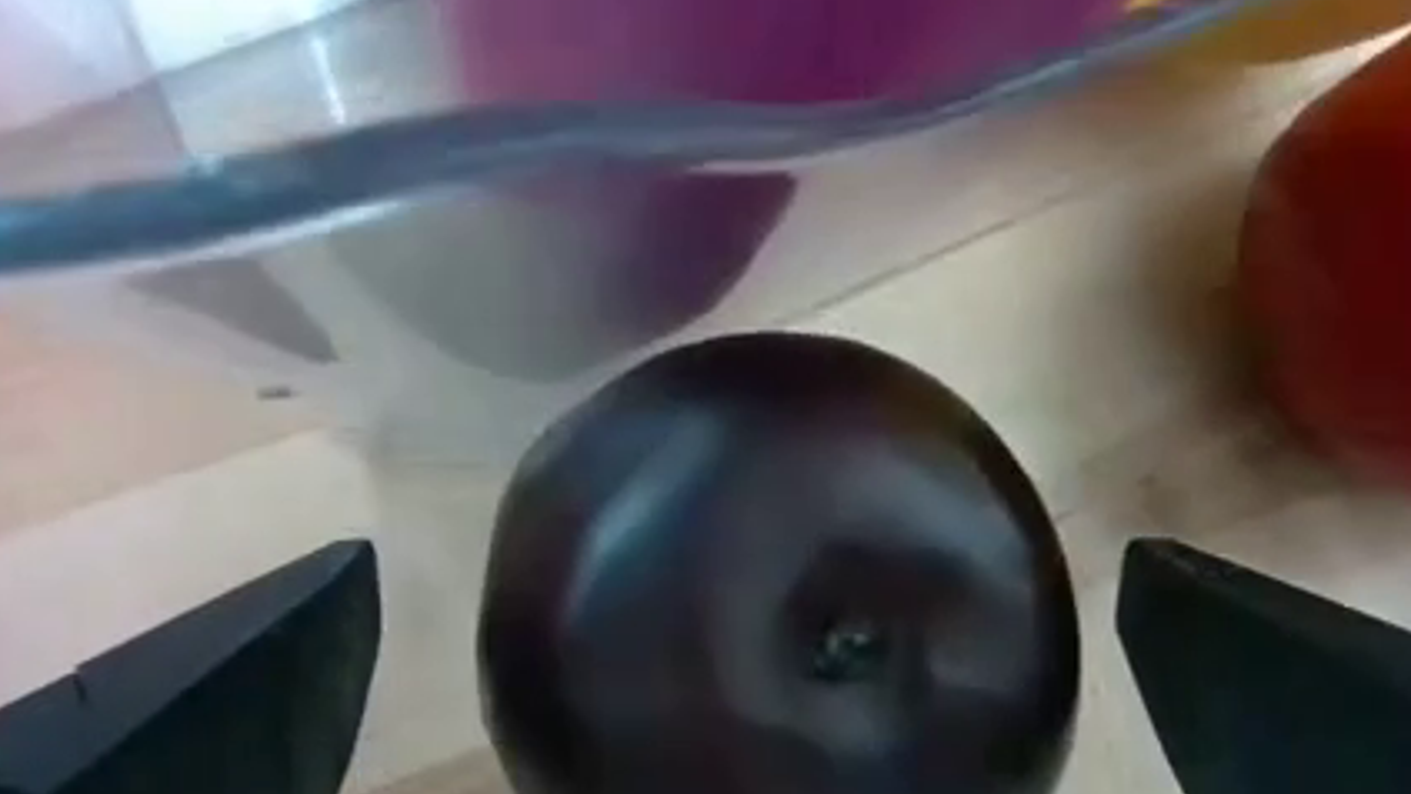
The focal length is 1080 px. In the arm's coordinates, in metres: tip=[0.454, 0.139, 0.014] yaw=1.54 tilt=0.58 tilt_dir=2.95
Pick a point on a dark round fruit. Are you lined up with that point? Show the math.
Dark round fruit: at (778, 632)
Spot straight below the gripper: (759, 579)
Error right in the picture ≈ -0.003 m
Error up in the picture ≈ -0.005 m
Picture right, in the arm's axes = (cos(yaw), sin(yaw)) = (cos(1.54), sin(1.54)) = (0.031, 1.000)
Picture up, in the arm's axes = (-sin(yaw), cos(yaw)) = (-1.000, 0.031)
Move = error right * picture right + error up * picture up = -0.003 * (0.031, 1.000) + (-0.005) * (-1.000, 0.031) = (0.005, -0.003) m
Target = tip + move = (0.454, 0.139) + (0.005, -0.003) = (0.459, 0.136) m
Distance to move = sqrt(0.005^2 + (-0.003)^2) = 0.006 m
Lined up (within 0.02 m)? 0.006 < 0.02, so yes
